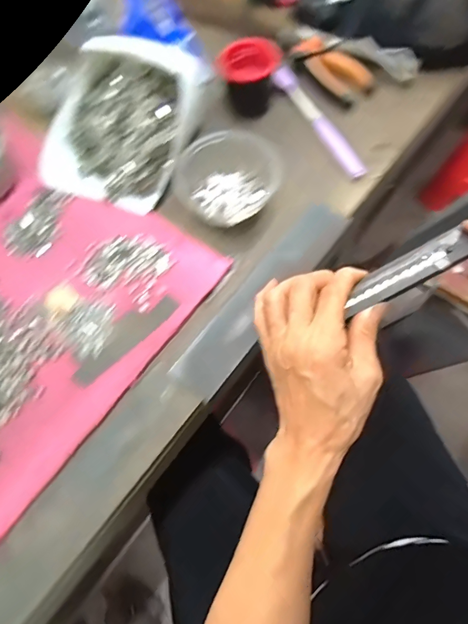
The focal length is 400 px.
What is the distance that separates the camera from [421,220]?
1.227 metres

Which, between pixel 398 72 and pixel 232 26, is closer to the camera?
pixel 398 72

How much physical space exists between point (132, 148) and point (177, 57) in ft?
0.362

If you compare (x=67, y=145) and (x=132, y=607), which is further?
(x=132, y=607)

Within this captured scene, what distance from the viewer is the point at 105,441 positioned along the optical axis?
0.359 meters

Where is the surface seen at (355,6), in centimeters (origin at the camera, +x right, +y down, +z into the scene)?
(16.5, -41.4, 54.1)

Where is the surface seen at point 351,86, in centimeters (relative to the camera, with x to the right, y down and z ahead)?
(14.7, -28.1, 50.0)

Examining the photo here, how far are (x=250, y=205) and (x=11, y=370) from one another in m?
0.293

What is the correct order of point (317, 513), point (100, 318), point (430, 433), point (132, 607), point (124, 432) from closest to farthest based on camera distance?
point (317, 513)
point (124, 432)
point (100, 318)
point (430, 433)
point (132, 607)

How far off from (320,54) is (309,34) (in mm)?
52

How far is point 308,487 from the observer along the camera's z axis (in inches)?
10.53

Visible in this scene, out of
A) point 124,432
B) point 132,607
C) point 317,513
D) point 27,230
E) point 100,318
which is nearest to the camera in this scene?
point 317,513

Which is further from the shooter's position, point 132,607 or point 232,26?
point 132,607

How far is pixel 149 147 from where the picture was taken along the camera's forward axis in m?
0.444

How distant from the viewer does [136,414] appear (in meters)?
0.370

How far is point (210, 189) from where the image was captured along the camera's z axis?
0.449m

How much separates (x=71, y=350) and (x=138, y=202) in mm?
180

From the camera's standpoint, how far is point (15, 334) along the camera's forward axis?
40.1cm

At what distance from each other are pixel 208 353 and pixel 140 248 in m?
0.139

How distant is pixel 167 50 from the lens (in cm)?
43.9

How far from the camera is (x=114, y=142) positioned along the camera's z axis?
0.453m

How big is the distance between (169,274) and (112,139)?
176 mm

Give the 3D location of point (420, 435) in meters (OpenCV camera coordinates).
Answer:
(0.247, 0.163, 0.529)
